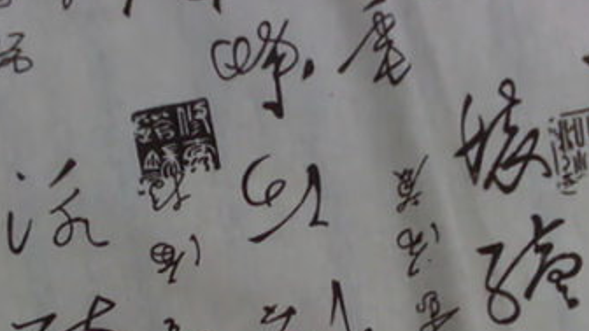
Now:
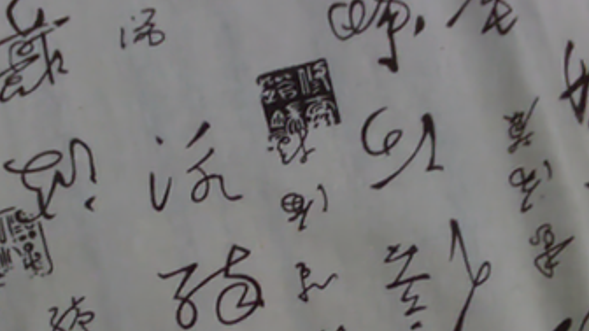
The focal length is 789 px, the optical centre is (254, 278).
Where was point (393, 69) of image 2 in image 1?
[278, 114]
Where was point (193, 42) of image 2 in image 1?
[63, 73]
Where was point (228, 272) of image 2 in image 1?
[89, 325]
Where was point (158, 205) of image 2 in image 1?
[16, 248]
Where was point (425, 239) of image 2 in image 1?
[304, 300]
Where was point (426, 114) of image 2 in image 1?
[312, 165]
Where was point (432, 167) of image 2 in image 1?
[315, 222]
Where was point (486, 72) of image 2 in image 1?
[377, 124]
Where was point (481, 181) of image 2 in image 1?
[367, 240]
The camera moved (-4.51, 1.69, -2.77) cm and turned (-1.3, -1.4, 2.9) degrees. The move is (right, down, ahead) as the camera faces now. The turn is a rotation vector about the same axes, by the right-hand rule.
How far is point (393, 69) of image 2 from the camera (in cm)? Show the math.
In image 1: (278, 114)
Lens distortion: small
Without the rotation = (278, 114) rotated by (1.3, 1.4, -2.9) degrees = (289, 94)
Disparity in x = 289 - 393 = -104 px
Pixels from centre = 289 - 254 = 35 px
Depth = (focal length · move right - pixels from centre · move ahead) / disparity = (789 · (-4.51) - 35 · (-2.77)) / (-104) = (-3558.39 - (-96.95)) / (-104) = -3461.44 / (-104) = 33.3 cm
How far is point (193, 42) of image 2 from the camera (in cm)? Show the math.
In image 1: (63, 73)
Lens distortion: small
Without the rotation = (63, 73) rotated by (1.3, 1.4, -2.9) degrees = (72, 64)
Disparity in x = 72 - 193 = -121 px
Pixels from centre = 72 - 254 = -182 px
Depth = (focal length · move right - pixels from centre · move ahead) / disparity = (789 · (-4.51) - (-182) · (-2.77)) / (-121) = (-3558.39 - 504.14) / (-121) = -4062.53 / (-121) = 33.6 cm
